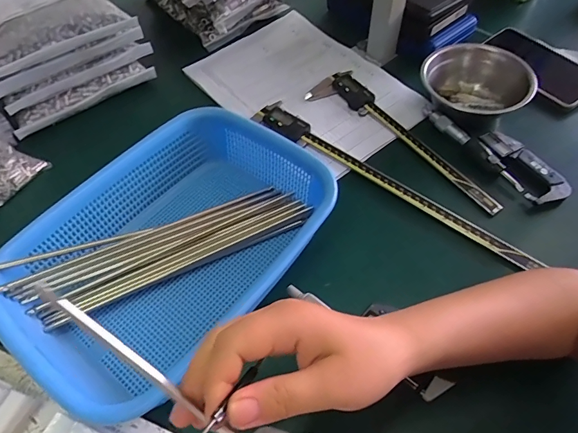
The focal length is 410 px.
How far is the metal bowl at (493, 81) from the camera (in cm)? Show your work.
Opposite edges: (421, 80), (538, 80)
Physical span ≈ 14.6 cm
Span in the image = 538 − 421 = 117 px
Depth = focal length × physical span / span in the image = 410 × 14.6 / 117 = 51.2 cm
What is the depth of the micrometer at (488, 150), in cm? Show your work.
Opposite edges: (431, 107), (555, 202)
Physical span ≈ 18.4 cm
Span in the image = √((555 − 431)² + (202 − 107)²) = 156 px
Depth = focal length × physical span / span in the image = 410 × 18.4 / 156 = 48.4 cm
